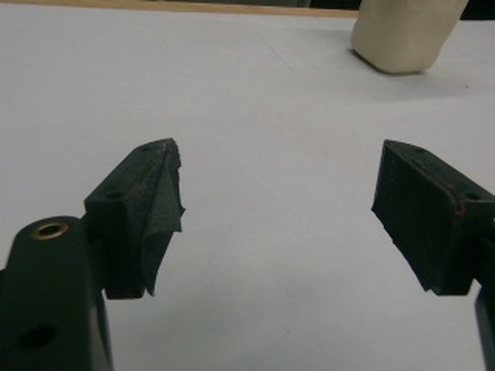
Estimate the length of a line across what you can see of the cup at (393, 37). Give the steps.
Real size ≈ 9.8 cm
Endpoints: (351, 37), (447, 37)
Apparent size = 447 − 351 = 96 px
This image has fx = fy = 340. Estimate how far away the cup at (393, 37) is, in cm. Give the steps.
Distance from the camera = focal length × real size / apparent size = 340 × 9.8 / 96 = 34.7 cm
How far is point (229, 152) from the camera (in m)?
0.221
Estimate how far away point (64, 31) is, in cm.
30.6
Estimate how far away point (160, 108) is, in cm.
24.3
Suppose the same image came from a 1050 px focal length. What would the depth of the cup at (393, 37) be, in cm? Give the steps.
Distance from the camera = focal length × real size / apparent size = 1050 × 9.8 / 96 = 107.2 cm
